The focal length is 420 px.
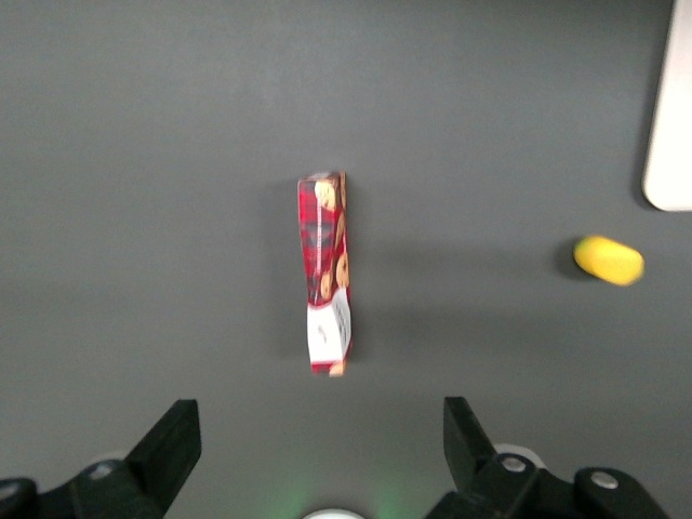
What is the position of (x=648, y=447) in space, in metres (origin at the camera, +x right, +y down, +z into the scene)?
(0.438, 0.266, 0.610)

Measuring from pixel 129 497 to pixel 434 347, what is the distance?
0.517 m

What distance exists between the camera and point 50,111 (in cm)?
48.9

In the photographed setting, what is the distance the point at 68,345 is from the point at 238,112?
40.6 centimetres

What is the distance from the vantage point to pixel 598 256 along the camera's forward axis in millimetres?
489

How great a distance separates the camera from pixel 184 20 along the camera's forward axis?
45.7cm

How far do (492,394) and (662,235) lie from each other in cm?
29.8

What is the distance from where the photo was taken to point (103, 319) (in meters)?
0.571

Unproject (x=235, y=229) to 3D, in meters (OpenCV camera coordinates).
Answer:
(-0.143, -0.044, 0.526)

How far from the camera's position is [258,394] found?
1.968 feet

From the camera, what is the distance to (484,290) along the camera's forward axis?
1.799 ft

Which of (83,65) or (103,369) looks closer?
(83,65)

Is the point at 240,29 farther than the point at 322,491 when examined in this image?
No

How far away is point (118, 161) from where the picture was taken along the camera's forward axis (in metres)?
0.504

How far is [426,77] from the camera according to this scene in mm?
468

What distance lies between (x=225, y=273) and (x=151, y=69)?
25.1 cm
